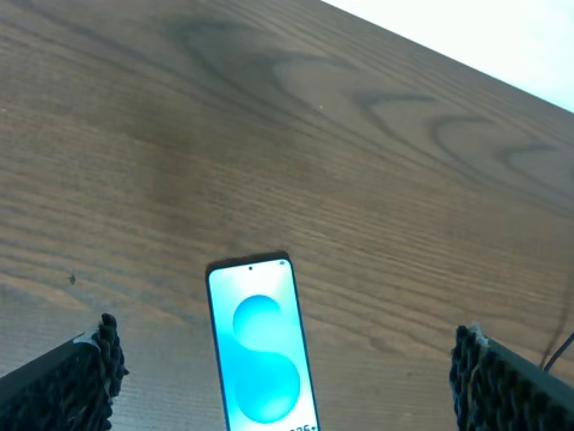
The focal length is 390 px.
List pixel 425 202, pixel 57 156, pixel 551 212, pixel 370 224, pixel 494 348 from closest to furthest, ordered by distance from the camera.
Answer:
pixel 494 348
pixel 57 156
pixel 370 224
pixel 425 202
pixel 551 212

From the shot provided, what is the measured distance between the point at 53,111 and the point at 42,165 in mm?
45

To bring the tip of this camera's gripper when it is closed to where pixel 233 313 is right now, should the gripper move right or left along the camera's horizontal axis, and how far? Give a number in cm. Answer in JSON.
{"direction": "left", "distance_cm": 4.3}

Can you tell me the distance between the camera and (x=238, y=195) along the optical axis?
345 millimetres

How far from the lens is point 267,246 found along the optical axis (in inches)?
13.58

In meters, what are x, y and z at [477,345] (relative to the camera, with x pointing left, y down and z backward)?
(-0.043, 0.029, -0.086)

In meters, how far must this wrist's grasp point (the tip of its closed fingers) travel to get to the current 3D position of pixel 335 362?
0.273

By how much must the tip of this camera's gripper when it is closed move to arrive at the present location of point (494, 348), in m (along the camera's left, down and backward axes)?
(-0.044, -0.006, 0.014)

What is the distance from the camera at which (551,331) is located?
0.445m

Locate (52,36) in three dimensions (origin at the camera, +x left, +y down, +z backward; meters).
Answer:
(0.191, -0.145, -0.315)

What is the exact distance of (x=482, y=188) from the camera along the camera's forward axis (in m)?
0.449

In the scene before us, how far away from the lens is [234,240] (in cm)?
33.6

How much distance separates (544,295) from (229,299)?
37.7 centimetres

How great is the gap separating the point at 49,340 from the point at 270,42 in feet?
1.057

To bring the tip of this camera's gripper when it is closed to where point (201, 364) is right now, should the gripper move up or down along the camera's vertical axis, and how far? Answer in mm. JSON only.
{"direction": "down", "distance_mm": 84}

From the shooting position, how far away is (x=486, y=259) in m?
0.430

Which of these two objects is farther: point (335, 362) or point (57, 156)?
point (335, 362)

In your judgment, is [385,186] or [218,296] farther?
[385,186]

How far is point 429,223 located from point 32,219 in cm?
36.3

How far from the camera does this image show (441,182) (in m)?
0.429

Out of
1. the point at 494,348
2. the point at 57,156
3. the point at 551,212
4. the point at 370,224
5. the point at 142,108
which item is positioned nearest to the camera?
the point at 494,348

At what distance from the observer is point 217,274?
319 millimetres

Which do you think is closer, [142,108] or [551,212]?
[142,108]

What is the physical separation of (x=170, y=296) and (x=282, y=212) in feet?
0.396

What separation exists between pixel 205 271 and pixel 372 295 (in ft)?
0.528

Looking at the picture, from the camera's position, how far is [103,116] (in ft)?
1.041

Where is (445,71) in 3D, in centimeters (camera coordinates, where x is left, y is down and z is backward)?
(-19.1, -17.3, -46.4)
